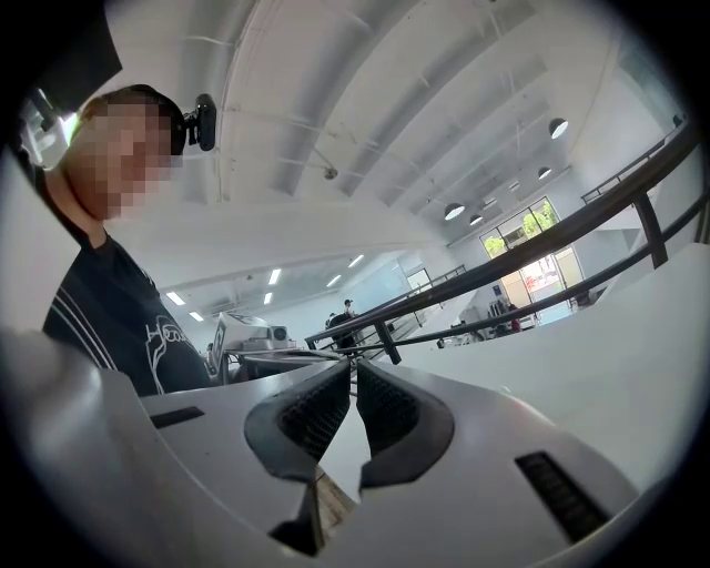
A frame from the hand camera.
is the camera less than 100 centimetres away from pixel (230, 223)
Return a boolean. false
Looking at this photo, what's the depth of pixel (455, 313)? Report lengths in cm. 500
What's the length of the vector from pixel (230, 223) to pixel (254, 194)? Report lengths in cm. 78
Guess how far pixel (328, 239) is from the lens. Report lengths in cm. 361
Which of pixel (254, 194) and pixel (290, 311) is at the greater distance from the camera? pixel (290, 311)
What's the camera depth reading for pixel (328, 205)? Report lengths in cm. 381
